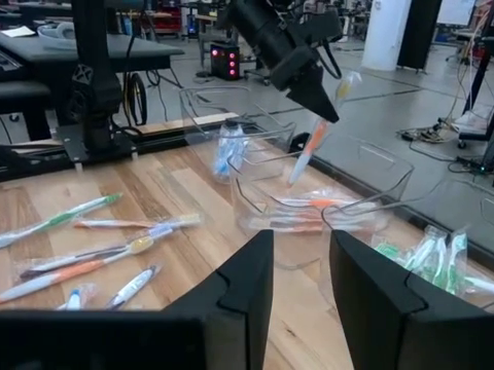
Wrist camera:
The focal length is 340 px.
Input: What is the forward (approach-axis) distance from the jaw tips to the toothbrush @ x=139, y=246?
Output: 30.0 centimeters.
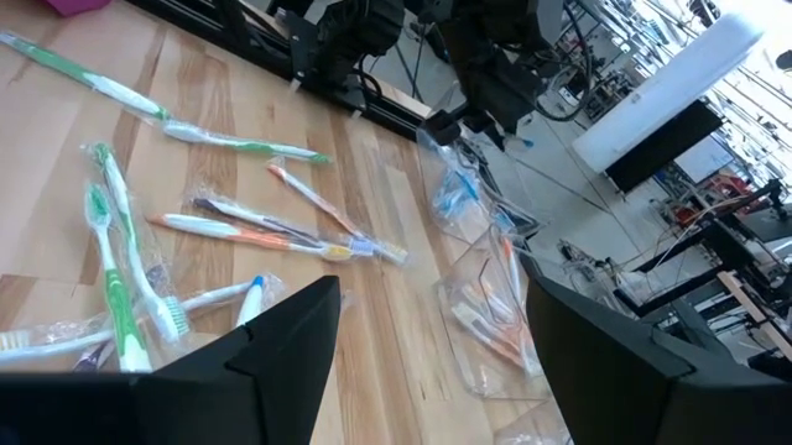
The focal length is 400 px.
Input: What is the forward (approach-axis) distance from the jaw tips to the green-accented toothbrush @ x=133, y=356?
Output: 8.9 centimeters.
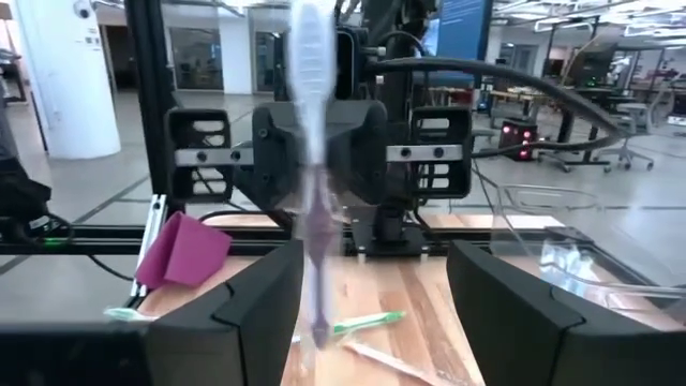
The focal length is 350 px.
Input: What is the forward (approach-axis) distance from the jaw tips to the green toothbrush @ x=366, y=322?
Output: 26.0 centimeters.
